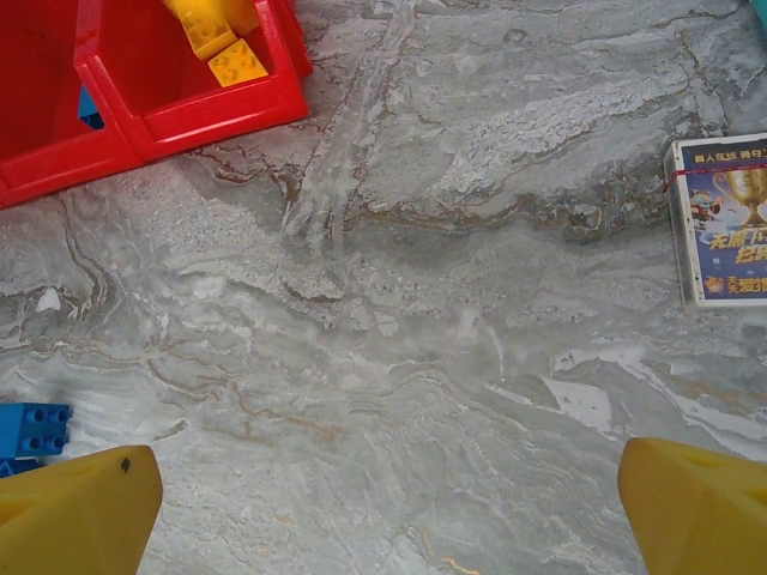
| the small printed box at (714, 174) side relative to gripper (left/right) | right |
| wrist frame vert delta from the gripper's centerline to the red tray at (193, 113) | up by 1.8 inches |
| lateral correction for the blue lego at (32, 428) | left |
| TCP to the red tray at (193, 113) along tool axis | 9.8 inches |
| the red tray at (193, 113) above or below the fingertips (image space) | above |
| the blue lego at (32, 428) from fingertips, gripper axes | left by 8.5 inches; down by 5.0 inches; forward by 5.9 inches |
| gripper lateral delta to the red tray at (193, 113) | left by 4.8 inches |
